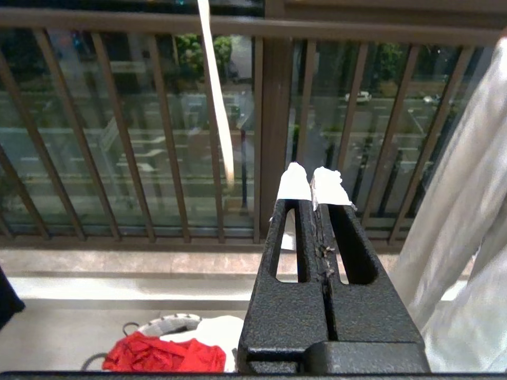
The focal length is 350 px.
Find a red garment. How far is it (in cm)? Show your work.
Location: (141, 354)
Endpoints: (110, 351), (224, 352)
Size in pixels = √((224 − 110)² + (352 − 351)²) = 114 px
Real size ≈ 31.5 cm
Depth = focal length × real size ÷ size in pixels = 350 × 31.5 ÷ 114 = 96.7 cm
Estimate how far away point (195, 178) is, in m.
1.119
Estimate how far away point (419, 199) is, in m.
1.176
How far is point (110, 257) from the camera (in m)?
1.253
